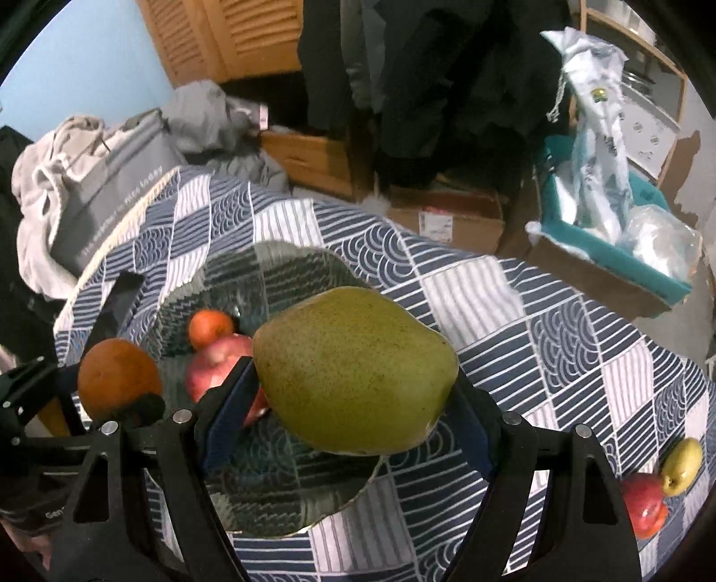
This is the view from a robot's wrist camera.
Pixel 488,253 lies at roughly 0.578 m from the camera.
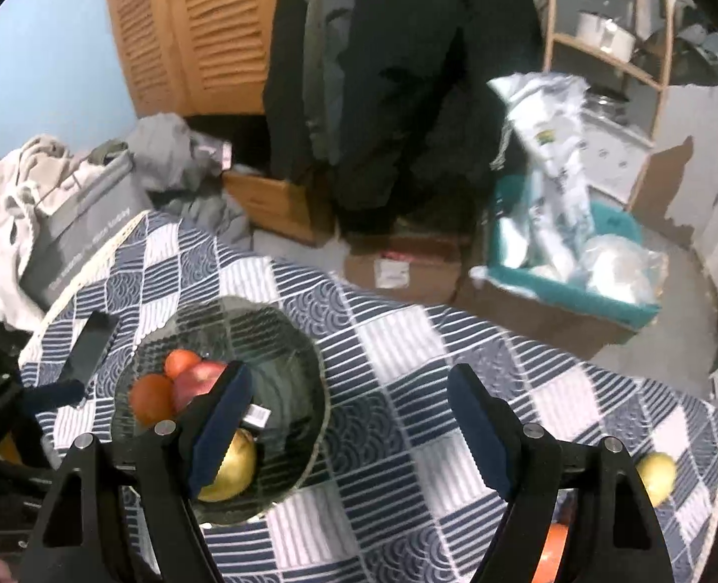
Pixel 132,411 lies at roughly 0.245 m from the camera.
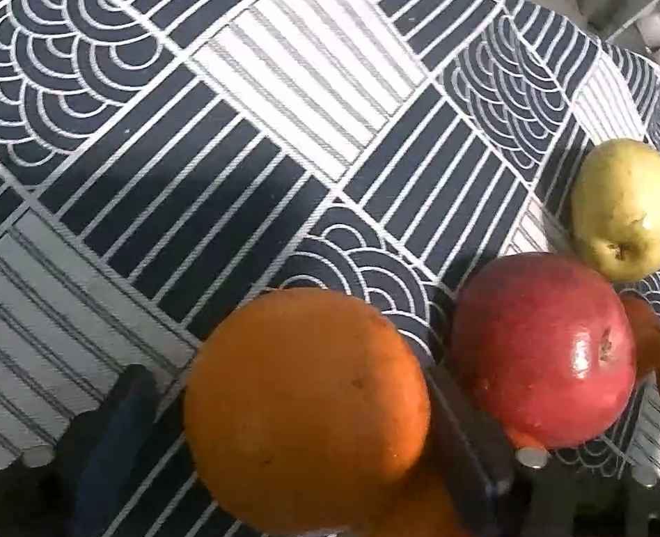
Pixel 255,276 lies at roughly 0.137 m from the camera.
